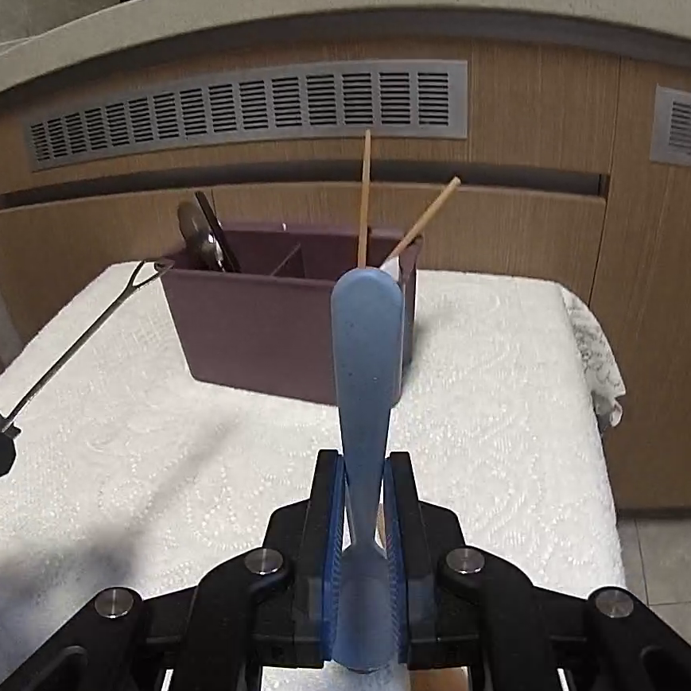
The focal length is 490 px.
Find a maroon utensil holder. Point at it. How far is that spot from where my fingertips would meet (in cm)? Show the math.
Where the fingertips would meet: pixel (366, 472), depth ≈ 12.9 cm
Maroon utensil holder: pixel (253, 327), depth ≈ 33.8 cm
Forward = object depth - fingertip depth = 33.8 - 12.9 = 20.9 cm
Right of the fingertips ≈ -7.8 cm
Down from the fingertips ≈ -4.4 cm
Distance = sqrt(forward^2 + right^2 + down^2) = sqrt(20.9^2 + (-7.8)^2 + (-4.4)^2) = 22.7 cm
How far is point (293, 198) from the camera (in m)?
0.526
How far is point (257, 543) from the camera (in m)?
0.266
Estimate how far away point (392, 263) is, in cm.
34.8
